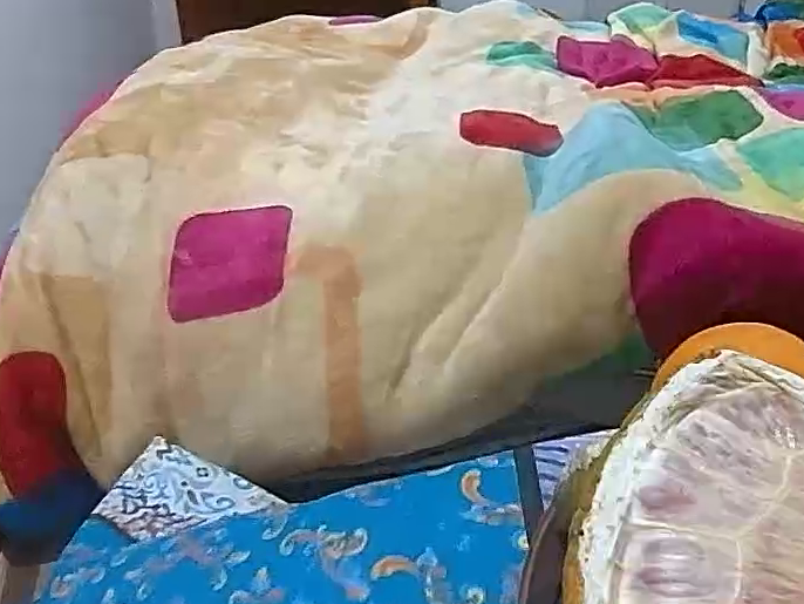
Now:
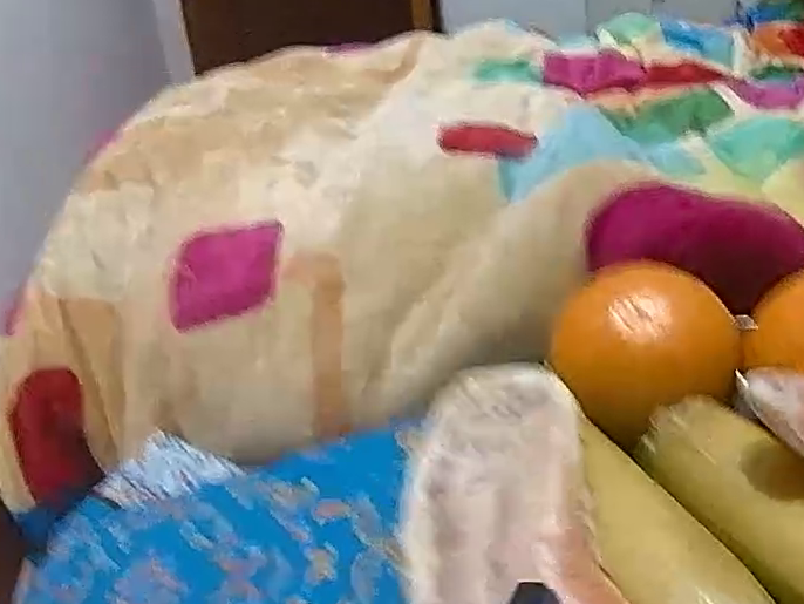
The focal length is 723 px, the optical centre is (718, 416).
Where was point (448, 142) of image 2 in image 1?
[471, 132]
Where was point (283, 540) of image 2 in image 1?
[338, 599]
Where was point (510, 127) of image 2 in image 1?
[532, 119]
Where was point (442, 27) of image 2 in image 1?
out of view
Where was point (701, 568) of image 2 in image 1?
out of view
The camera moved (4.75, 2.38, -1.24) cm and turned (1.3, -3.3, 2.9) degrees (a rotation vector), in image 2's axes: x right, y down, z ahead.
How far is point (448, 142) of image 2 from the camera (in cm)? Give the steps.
In image 1: (471, 132)
Lens distortion: too large to triangulate
Depth by eye ≈ 50.6 cm
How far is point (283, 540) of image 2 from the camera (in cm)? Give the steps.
In image 1: (338, 599)
Lens distortion: too large to triangulate
Depth by eye ≈ 21.7 cm
